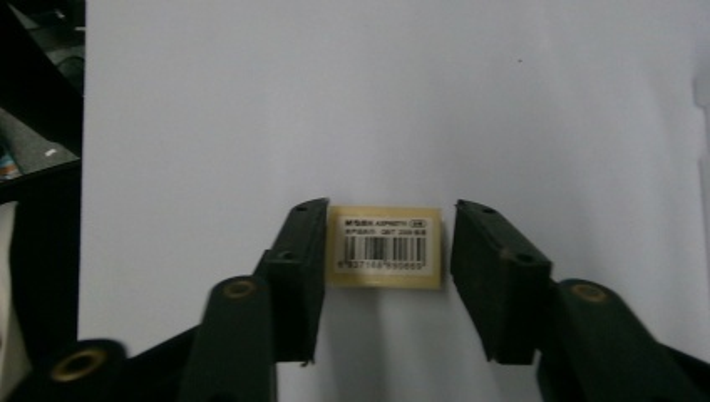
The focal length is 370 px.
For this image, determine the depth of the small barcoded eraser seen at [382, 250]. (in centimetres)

10.3

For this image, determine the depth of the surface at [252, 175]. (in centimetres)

12.6

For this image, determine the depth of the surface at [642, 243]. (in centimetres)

10.9

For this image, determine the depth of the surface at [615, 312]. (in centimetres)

6.0

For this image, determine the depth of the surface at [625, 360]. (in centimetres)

5.1

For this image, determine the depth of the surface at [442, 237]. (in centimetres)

11.5

